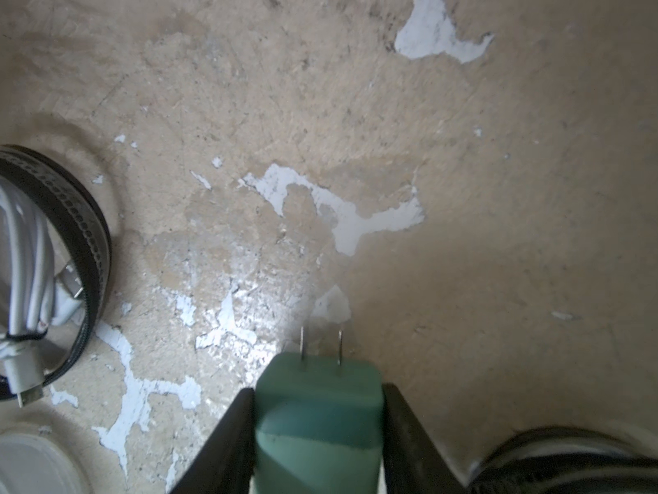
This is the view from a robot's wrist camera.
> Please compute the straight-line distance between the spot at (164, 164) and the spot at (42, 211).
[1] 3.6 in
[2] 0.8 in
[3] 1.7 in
3
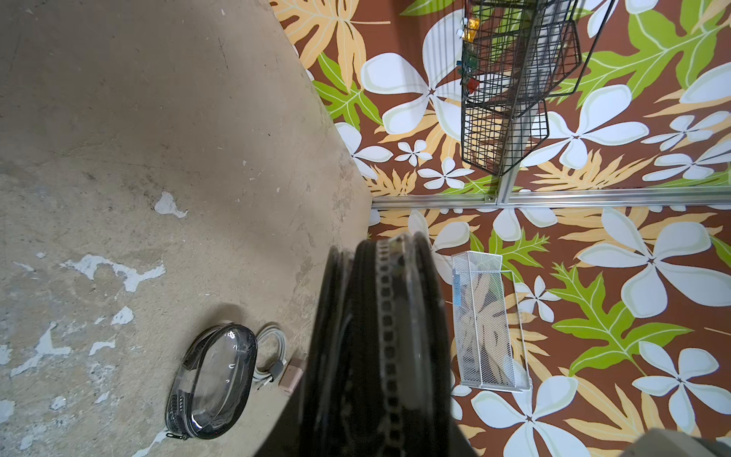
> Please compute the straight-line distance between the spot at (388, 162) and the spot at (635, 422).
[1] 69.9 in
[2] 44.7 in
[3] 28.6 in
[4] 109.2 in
3
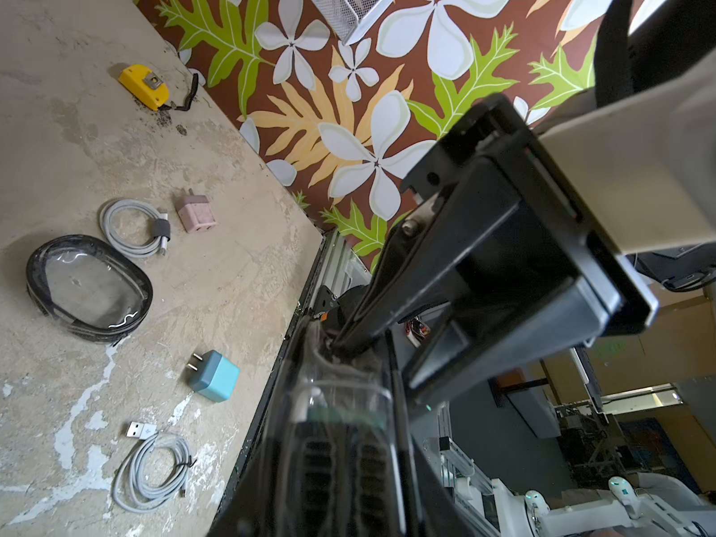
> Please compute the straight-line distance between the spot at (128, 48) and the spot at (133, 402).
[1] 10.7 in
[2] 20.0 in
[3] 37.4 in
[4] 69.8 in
2
